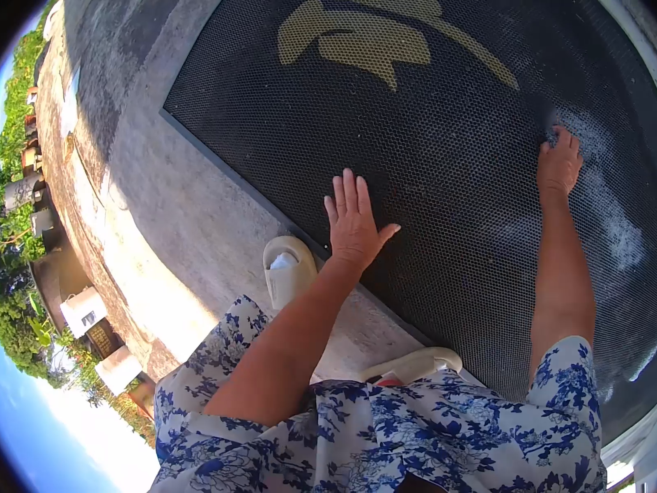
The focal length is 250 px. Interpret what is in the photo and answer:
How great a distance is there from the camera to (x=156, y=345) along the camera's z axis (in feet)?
3.972

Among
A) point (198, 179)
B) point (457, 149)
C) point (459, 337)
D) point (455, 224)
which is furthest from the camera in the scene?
point (198, 179)

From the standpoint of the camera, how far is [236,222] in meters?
0.604

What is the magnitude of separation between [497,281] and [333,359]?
48.4 cm

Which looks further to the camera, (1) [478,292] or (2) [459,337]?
(2) [459,337]

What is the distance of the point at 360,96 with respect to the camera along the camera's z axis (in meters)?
0.394

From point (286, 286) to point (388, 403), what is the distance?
0.358 m

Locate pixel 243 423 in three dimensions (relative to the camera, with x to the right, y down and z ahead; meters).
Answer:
(-0.078, 0.156, 0.176)

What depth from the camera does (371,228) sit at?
410mm

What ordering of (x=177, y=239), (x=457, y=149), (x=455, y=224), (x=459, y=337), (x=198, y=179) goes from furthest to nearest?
1. (x=177, y=239)
2. (x=198, y=179)
3. (x=459, y=337)
4. (x=455, y=224)
5. (x=457, y=149)

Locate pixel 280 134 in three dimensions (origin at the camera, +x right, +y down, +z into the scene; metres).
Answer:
(-0.099, -0.227, 0.476)

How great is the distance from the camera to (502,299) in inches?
17.50

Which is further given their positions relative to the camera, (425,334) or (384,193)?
(425,334)

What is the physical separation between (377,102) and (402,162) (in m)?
0.119

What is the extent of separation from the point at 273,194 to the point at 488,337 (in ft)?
1.965

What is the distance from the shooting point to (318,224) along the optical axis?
0.529 m

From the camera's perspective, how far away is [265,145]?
49.6 centimetres

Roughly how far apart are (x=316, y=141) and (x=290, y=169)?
0.084 meters

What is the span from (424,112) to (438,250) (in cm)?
26.2

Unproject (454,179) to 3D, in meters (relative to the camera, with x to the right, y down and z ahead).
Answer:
(0.225, -0.122, 0.406)

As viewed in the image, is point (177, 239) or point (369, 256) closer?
point (369, 256)

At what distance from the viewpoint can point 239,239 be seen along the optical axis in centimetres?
61.8

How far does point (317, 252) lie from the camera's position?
55.5 cm
